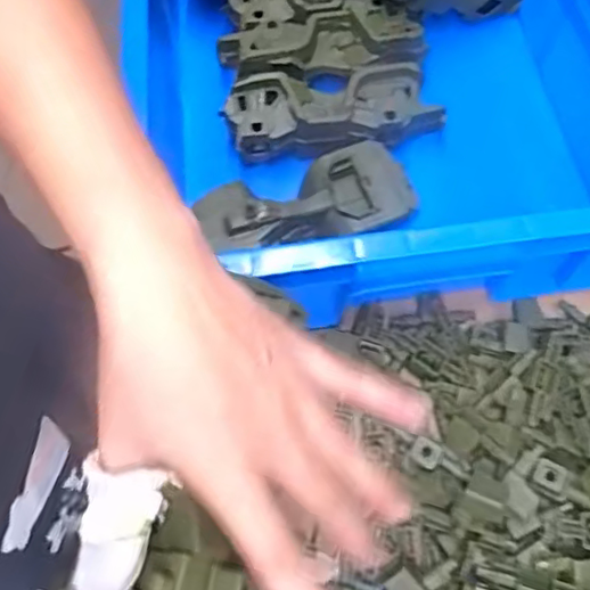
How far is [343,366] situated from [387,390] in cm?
2.1

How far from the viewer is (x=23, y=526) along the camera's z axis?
0.856 ft

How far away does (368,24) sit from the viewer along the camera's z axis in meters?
0.567

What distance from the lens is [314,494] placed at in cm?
28.2

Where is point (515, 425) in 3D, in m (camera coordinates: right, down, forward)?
(0.155, 0.084, 0.490)

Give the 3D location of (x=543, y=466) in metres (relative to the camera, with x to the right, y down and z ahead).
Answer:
(0.168, 0.108, 0.476)

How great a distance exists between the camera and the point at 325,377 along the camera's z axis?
0.289m

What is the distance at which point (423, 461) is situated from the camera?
0.486 metres

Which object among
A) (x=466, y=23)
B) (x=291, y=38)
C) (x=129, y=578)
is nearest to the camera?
(x=129, y=578)

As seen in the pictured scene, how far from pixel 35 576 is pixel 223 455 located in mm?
85

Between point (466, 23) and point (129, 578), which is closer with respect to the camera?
point (129, 578)

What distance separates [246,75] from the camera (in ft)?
1.823

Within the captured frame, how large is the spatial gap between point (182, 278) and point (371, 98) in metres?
0.340

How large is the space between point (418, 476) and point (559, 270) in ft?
0.651

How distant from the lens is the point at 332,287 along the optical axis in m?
0.450

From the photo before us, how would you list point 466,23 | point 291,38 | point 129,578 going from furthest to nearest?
point 466,23, point 291,38, point 129,578

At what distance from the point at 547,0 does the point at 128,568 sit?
0.552 metres

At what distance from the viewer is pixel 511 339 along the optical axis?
0.510 meters

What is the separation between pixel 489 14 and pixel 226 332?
1.682ft

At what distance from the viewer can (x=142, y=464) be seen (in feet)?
0.868

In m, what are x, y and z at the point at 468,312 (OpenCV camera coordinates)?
(0.141, 0.009, 0.545)

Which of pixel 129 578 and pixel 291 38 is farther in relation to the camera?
pixel 291 38
